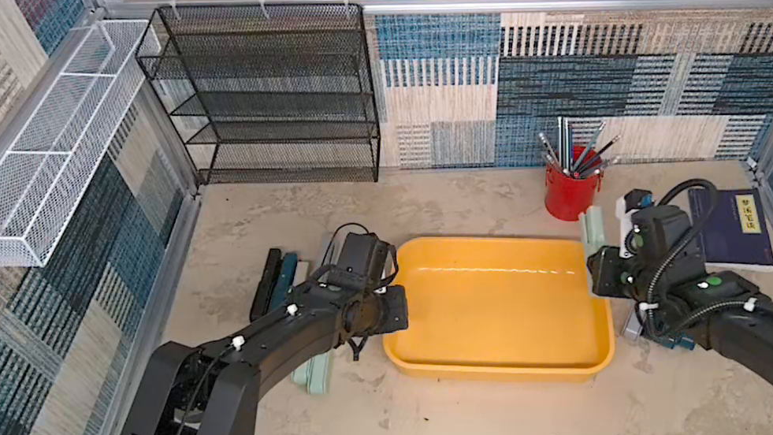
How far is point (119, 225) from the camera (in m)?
1.014
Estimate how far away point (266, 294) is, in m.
1.015
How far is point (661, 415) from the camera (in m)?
0.909
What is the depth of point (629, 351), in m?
0.978
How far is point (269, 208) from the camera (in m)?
1.180
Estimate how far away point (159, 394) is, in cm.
48.6
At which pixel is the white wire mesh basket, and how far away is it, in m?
(20, 206), 0.722 m
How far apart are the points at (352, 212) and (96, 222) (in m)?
0.430
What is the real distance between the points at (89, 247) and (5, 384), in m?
0.239
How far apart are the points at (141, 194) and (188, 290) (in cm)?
19.8
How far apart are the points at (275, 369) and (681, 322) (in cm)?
41.5
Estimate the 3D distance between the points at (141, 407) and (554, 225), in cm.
81.3
